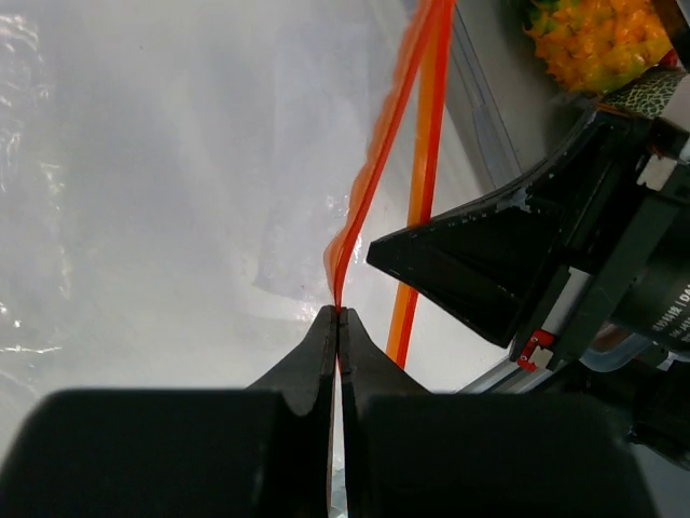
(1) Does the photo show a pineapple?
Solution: Yes.
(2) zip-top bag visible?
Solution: Yes.
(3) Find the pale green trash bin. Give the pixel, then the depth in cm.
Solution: This photo doesn't show any pale green trash bin.
